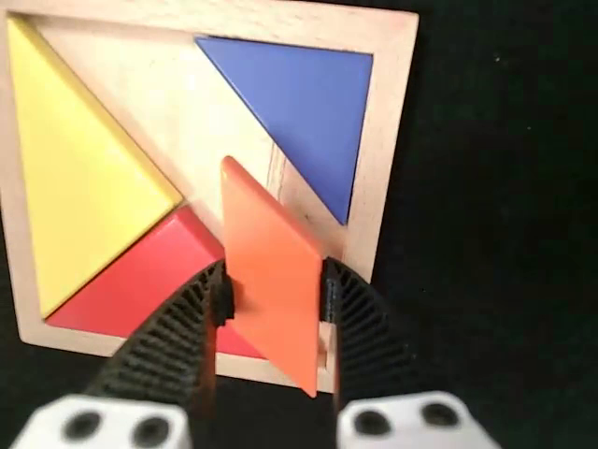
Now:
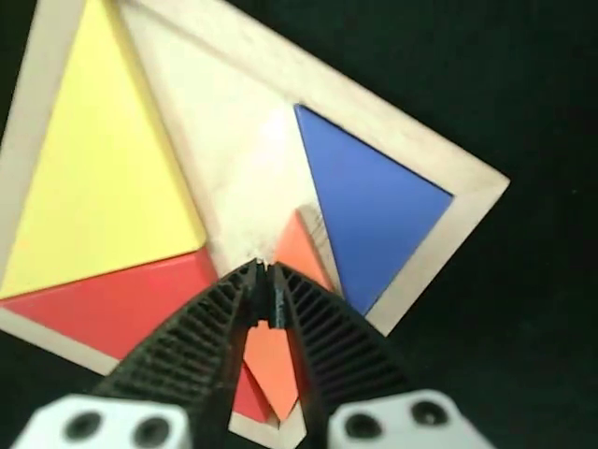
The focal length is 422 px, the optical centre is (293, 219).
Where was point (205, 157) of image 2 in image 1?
[147, 122]
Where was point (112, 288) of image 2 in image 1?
[122, 273]
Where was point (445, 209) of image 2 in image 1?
[370, 71]
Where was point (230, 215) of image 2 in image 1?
[191, 168]
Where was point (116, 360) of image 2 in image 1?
hidden
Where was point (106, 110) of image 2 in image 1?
[55, 114]
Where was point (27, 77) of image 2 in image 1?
out of view
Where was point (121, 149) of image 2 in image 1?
[78, 141]
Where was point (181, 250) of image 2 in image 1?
[160, 213]
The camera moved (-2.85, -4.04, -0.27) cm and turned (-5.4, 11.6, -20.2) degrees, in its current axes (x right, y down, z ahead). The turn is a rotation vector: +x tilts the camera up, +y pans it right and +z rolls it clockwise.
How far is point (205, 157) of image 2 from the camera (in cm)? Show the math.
Same point in image 1: (147, 122)
Lens distortion: small
Corrected for the turn = (147, 122) rotated by (5.4, -11.6, 20.2) degrees = (95, 2)
Disparity in y = 2 - 157 = -155 px
Pixels from centre = 2 - 219 = -217 px
Depth = (focal length · move down - pixels from centre · move ahead) / disparity = (422 · (-4.04) - (-217) · (-0.27)) / (-155) = (-1704.88 - 58.59) / (-155) = -1763.47 / (-155) = 11.4 cm
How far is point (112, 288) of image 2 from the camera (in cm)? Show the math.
Same point in image 1: (122, 273)
Lens distortion: small
Corrected for the turn = (122, 273) rotated by (5.4, -11.6, 20.2) degrees = (12, 152)
Disparity in y = 152 - 288 = -136 px
Pixels from centre = 152 - 219 = -67 px
Depth = (focal length · move down - pixels from centre · move ahead) / disparity = (422 · (-4.04) - (-67) · (-0.27)) / (-136) = (-1704.88 - 18.09) / (-136) = -1722.97 / (-136) = 12.7 cm
